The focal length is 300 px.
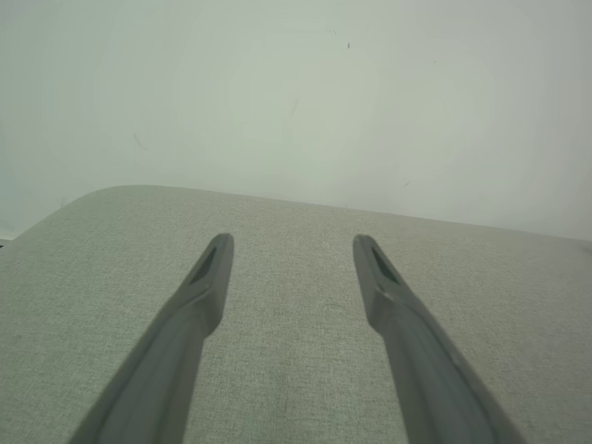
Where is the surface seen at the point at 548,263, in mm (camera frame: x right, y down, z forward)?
(346, 56, 410)

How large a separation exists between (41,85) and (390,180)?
2.492 feet

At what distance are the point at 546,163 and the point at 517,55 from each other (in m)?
0.24

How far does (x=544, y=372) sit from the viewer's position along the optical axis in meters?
0.24

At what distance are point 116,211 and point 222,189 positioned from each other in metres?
0.30

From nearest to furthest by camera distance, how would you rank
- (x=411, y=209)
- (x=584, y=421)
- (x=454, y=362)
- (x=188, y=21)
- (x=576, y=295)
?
1. (x=454, y=362)
2. (x=584, y=421)
3. (x=576, y=295)
4. (x=188, y=21)
5. (x=411, y=209)

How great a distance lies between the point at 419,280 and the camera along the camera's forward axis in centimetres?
32.5

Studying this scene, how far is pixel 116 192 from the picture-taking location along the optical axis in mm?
475

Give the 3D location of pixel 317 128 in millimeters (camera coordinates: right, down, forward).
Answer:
(45, -192, 624)

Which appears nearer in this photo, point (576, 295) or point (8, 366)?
point (8, 366)

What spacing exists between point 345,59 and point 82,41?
50.1 centimetres

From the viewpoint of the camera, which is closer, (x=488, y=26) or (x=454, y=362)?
(x=454, y=362)

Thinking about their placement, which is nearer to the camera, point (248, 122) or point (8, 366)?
point (8, 366)

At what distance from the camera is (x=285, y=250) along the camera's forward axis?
1.136 feet

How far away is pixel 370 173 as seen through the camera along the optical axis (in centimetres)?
66.6

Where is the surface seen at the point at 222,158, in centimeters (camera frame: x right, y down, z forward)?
(-15.9, -13.9, 64.8)

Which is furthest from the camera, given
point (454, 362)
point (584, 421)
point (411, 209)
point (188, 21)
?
point (411, 209)

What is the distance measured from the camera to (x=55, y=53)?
0.55 m

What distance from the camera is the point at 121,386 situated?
54 mm

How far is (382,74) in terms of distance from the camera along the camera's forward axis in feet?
1.91

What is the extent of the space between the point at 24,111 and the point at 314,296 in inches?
29.07

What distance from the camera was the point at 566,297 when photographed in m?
0.34

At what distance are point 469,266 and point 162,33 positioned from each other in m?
0.64
